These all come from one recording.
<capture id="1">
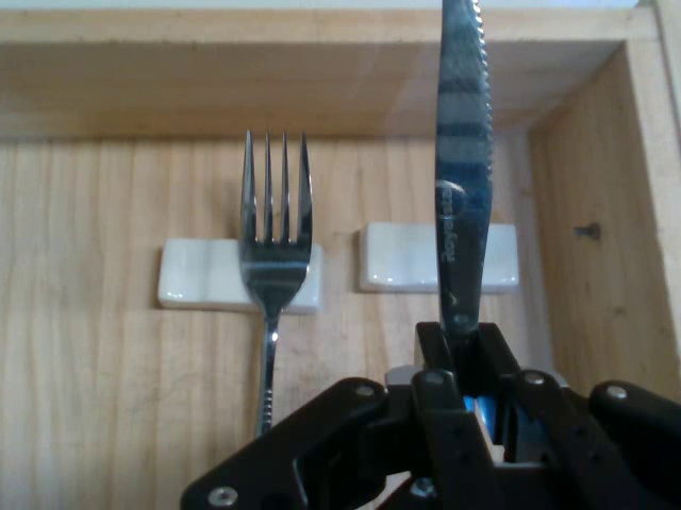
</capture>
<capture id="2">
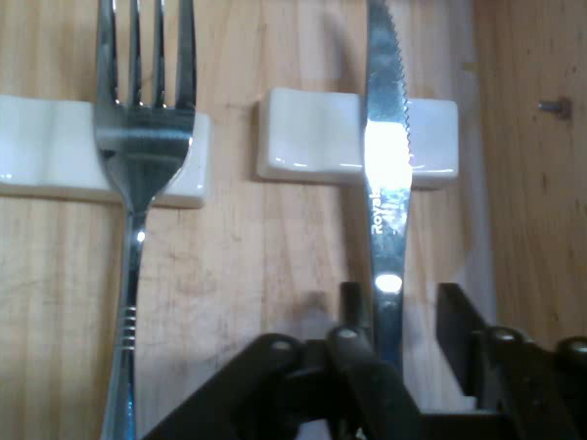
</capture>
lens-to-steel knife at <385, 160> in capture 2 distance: 0.215 meters
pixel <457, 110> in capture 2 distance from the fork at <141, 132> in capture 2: 0.117 meters
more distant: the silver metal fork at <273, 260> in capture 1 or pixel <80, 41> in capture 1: the silver metal fork at <273, 260> in capture 1
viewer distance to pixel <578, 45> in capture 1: 0.255 meters
